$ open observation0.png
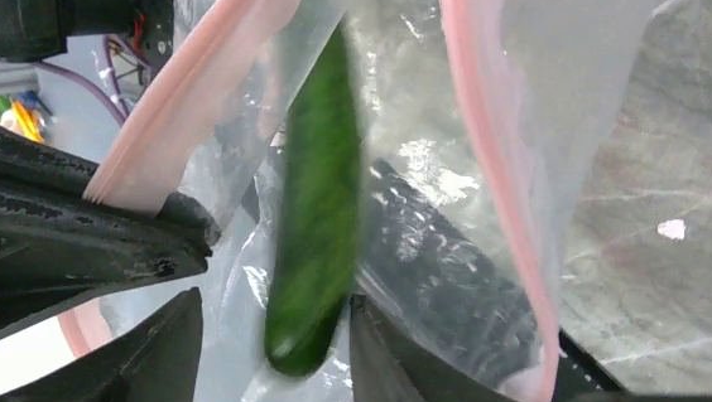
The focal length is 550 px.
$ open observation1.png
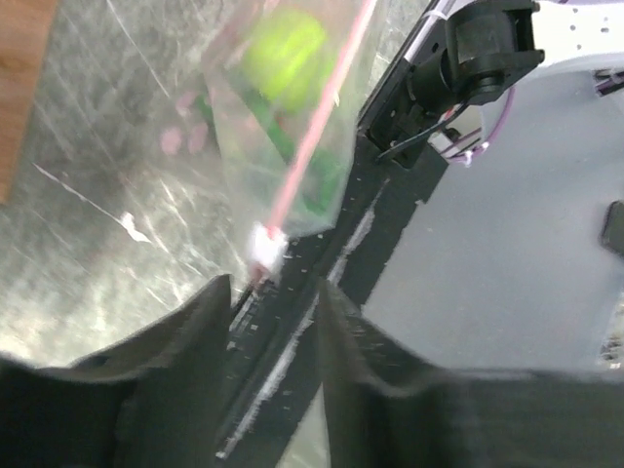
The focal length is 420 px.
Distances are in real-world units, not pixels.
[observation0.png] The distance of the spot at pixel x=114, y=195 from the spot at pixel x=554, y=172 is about 20.9cm.
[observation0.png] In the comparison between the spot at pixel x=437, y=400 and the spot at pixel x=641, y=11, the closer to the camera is the spot at pixel x=437, y=400.
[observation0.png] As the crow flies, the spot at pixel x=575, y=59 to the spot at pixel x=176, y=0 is 31.9cm.
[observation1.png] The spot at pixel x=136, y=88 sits 38.8cm from the camera.
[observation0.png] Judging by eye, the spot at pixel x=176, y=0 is 43.5cm from the camera.
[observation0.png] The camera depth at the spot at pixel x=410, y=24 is 29.9cm.
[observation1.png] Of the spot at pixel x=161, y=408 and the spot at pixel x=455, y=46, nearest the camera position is the spot at pixel x=161, y=408.
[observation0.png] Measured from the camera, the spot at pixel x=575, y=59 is 24.8cm away.
